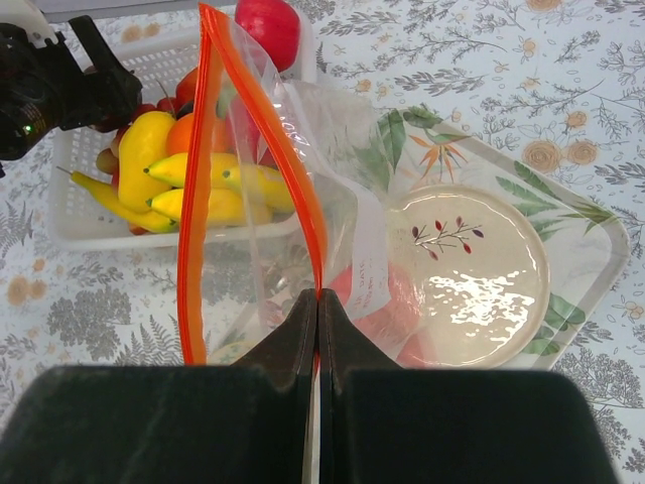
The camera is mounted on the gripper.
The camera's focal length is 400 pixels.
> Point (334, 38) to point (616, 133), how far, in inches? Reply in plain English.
14.3in
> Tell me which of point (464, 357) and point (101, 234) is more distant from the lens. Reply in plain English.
Point (101, 234) is farther.
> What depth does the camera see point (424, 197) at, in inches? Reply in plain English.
Somewhere near 17.9in.
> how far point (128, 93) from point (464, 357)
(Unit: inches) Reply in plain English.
Somewhere around 18.6in.
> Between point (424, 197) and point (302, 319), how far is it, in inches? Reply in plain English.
roughly 14.8in
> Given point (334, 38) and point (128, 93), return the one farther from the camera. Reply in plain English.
I'd go with point (334, 38).
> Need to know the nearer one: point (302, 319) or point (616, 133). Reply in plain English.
Should be point (302, 319).
